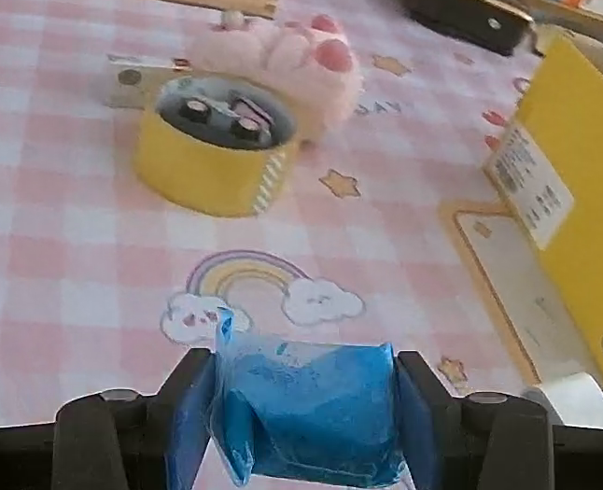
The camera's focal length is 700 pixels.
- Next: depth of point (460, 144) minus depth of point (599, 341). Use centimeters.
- 14.1 cm
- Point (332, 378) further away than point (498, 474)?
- yes
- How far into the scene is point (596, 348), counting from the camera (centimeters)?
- 37.8 cm
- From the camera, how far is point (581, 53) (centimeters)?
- 44.0 cm
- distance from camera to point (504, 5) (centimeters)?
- 66.4 cm
